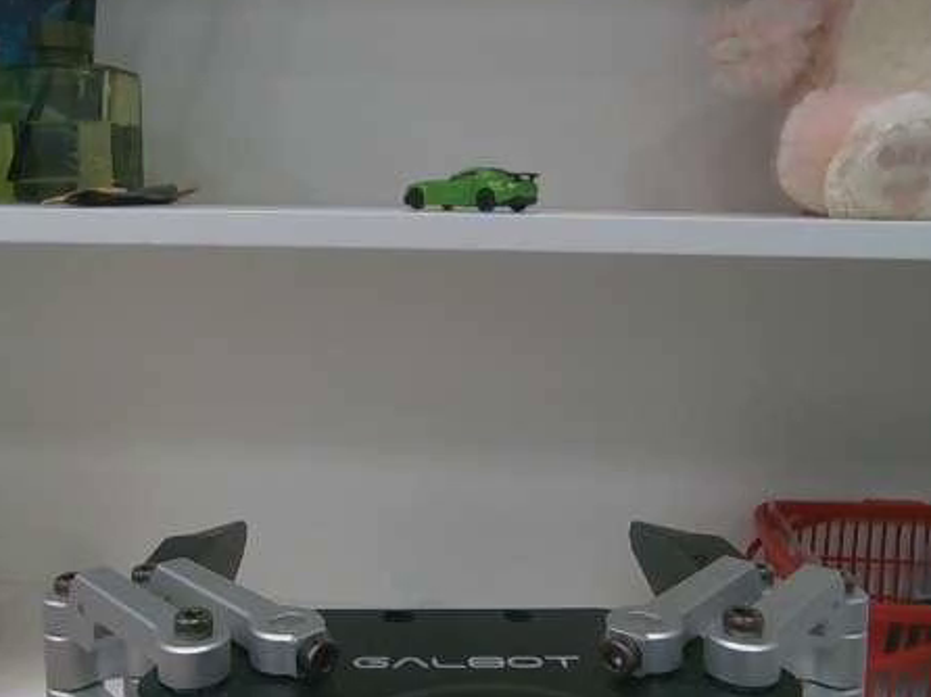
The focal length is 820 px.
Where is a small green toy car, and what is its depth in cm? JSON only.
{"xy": [472, 188], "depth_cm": 46.3}
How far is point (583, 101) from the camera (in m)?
0.622
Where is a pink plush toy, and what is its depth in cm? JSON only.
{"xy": [896, 26], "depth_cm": 47.4}
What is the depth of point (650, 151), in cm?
62.4
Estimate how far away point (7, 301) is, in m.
0.695
